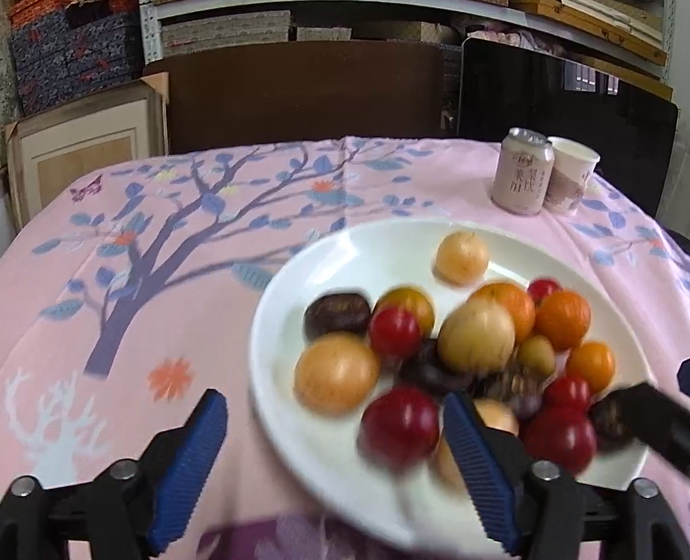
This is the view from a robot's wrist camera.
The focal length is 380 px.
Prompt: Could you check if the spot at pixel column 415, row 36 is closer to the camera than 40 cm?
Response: No.

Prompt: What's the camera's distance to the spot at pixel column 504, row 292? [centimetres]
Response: Somewhere near 21.2 cm.

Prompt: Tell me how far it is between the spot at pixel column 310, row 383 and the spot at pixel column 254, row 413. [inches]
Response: About 1.8 in.

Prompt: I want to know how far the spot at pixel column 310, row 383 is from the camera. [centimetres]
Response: 18.2 cm from the camera.

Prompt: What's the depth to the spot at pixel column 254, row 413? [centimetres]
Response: 19.8 cm.

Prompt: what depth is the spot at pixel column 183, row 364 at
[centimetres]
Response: It's about 22.1 cm away.

